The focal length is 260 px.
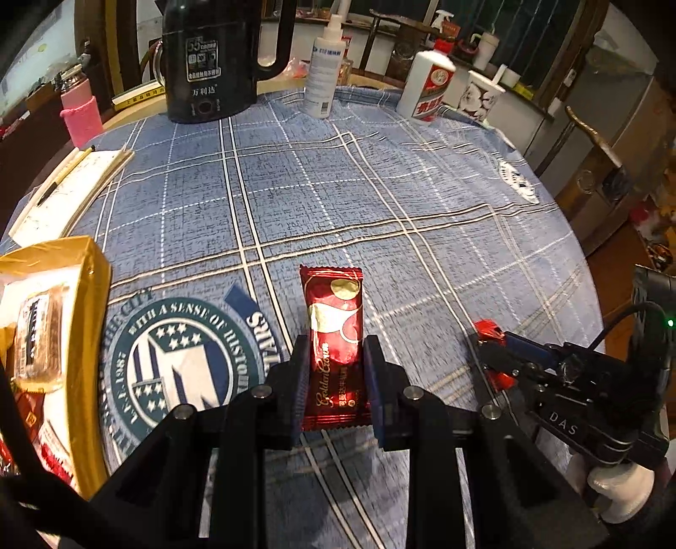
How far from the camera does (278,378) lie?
8.9 centimetres

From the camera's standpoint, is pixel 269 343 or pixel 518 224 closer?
pixel 269 343

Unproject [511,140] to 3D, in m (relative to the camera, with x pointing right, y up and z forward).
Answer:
(1.089, 0.863, 1.173)

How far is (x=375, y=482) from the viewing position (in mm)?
134

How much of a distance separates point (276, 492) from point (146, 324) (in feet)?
0.489

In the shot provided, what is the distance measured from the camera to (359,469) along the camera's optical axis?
137 mm

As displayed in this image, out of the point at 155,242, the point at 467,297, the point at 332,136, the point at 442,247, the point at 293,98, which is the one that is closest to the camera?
the point at 155,242

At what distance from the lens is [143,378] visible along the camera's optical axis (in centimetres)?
13.6

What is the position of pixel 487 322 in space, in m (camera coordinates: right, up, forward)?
(0.127, -0.037, 0.190)

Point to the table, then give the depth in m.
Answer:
[422, 190], 0.296 m

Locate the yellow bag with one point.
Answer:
(85,295)

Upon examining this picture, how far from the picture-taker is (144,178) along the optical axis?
0.738 ft

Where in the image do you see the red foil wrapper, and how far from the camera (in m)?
[333,333], 0.120 m

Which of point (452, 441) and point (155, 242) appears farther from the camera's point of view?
point (155, 242)

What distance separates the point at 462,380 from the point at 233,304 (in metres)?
0.189

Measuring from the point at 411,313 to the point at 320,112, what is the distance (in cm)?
31.9

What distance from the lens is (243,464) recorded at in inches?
1.94

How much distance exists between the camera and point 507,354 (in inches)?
5.88

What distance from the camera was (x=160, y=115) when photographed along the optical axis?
0.304 meters

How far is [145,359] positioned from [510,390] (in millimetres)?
303
